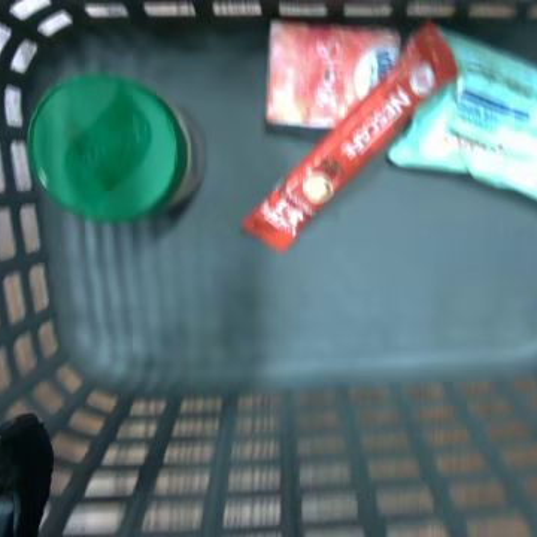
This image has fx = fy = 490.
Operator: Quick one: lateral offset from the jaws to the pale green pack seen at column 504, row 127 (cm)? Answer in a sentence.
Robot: Laterally, the pale green pack seen at column 504, row 127 lies away from the gripper tips by 10.7 cm to the right.
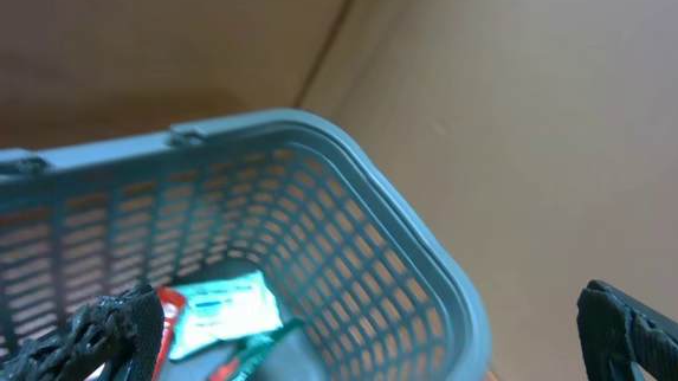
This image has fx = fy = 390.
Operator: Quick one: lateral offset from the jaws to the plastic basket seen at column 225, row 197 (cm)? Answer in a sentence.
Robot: Laterally, the plastic basket seen at column 225, row 197 lies away from the gripper tips by 16.1 cm to the left.
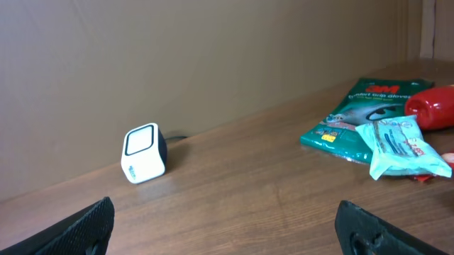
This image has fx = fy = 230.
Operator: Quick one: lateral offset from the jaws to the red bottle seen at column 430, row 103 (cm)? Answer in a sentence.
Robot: Laterally, the red bottle seen at column 430, row 103 lies away from the gripper tips by 29.7 cm to the right.
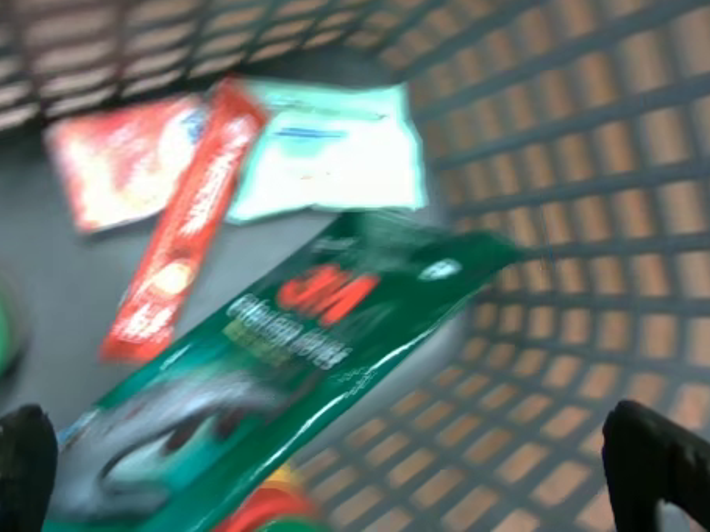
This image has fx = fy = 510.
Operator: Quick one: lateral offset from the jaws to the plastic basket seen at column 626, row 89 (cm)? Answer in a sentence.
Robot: Laterally, the plastic basket seen at column 626, row 89 lies away from the gripper tips by 13.2 cm to the right.
